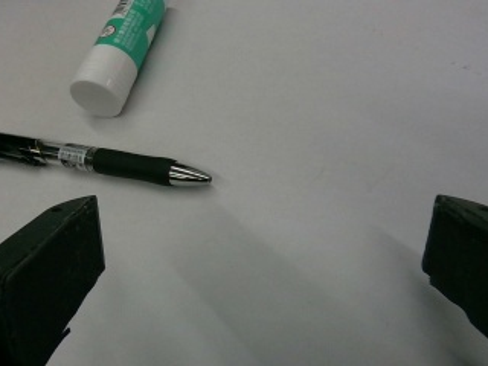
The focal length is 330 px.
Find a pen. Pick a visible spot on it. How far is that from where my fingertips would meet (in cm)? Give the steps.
Where the fingertips would meet: pixel (257, 208), depth ≈ 11.2 cm
Pen: pixel (87, 160), depth ≈ 14.7 cm
Ahead = object depth − fingertip depth = 14.7 − 11.2 = 3.5 cm
Right of the fingertips ≈ -7.3 cm
Down from the fingertips ≈ -1.8 cm
Total distance = √(ahead² + right² + down²) = √(3.5² + (-7.3)² + (-1.8)²) = 8.3 cm
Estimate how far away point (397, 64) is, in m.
0.153
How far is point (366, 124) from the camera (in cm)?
13.9
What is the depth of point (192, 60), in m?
0.184
